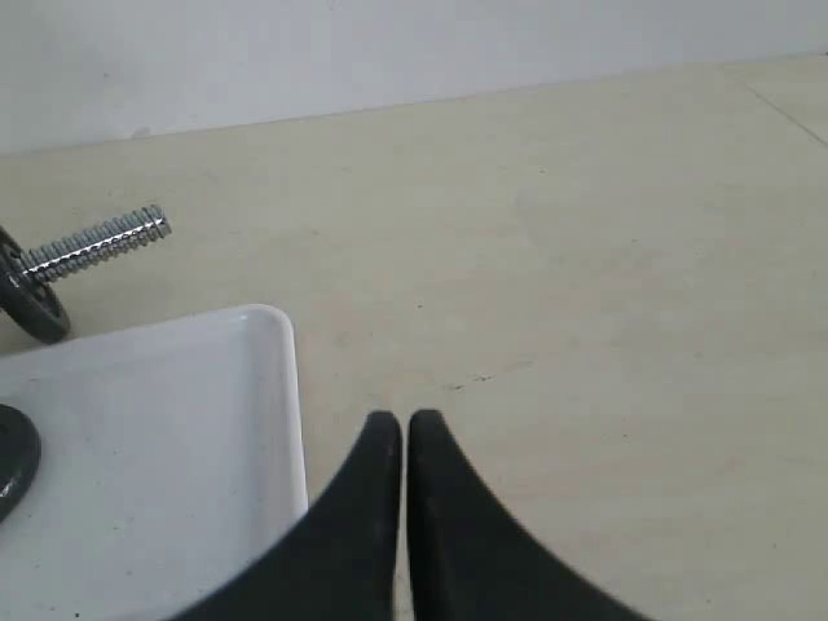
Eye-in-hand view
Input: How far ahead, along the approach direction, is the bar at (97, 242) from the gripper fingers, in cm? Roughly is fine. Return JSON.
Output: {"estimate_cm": 27}
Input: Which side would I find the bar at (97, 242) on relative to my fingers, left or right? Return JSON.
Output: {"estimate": "left"}
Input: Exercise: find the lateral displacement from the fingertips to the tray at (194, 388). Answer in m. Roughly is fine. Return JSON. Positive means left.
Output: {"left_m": 0.12}
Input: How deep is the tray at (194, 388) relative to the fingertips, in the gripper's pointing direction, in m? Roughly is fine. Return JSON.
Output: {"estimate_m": 0.22}
